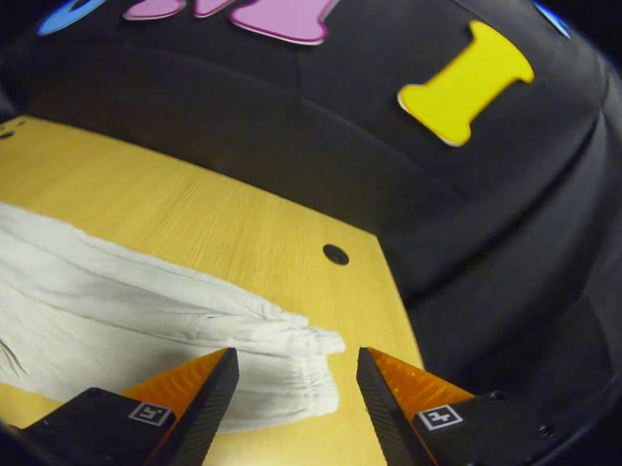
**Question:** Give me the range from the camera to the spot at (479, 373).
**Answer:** About 0.450 meters

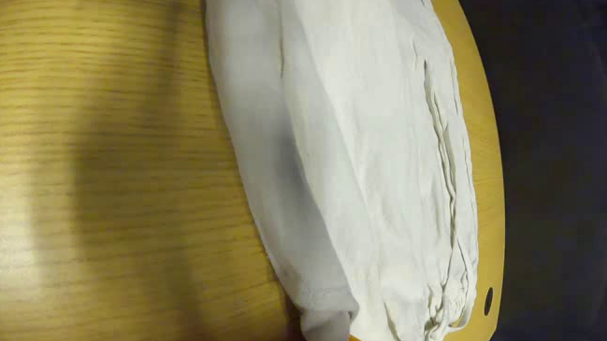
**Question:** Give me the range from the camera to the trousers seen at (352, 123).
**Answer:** About 0.170 meters

